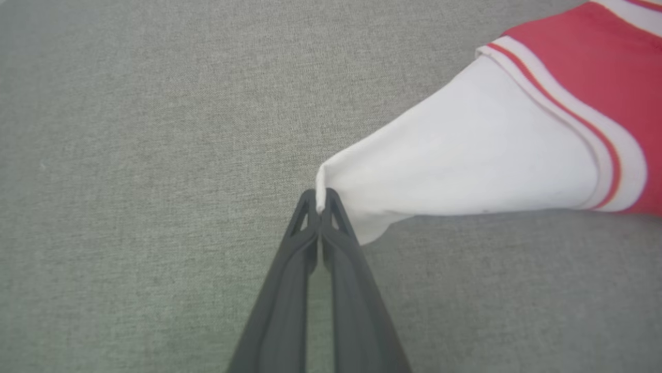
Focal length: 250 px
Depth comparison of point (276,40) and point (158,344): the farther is point (276,40).
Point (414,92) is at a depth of 0.141 m.
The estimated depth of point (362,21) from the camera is 0.164 m.
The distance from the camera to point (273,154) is 0.134 m.
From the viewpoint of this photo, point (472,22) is 0.158 m away.
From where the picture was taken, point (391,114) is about 0.137 m away.
